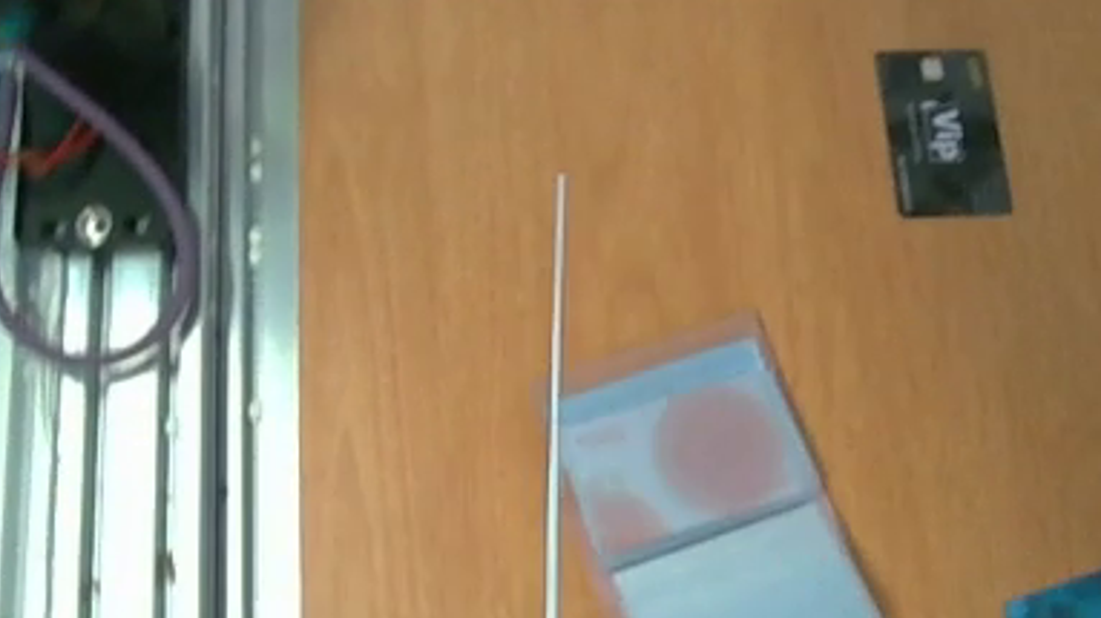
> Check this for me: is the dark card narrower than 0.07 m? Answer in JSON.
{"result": true}
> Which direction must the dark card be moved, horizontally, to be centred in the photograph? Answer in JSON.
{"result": "left"}
